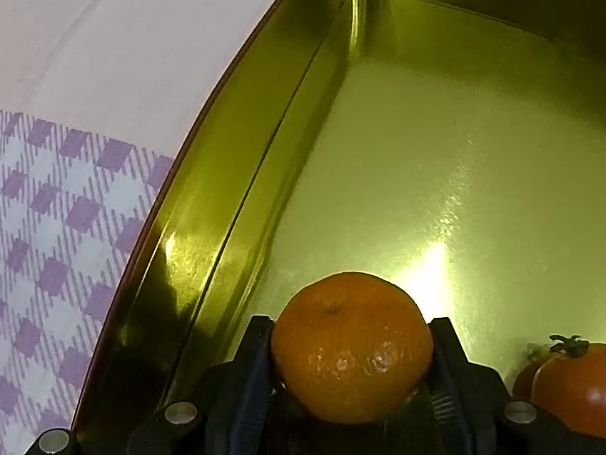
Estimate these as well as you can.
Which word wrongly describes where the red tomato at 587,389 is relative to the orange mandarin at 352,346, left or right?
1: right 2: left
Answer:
2
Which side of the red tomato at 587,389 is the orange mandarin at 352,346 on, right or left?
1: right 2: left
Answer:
2
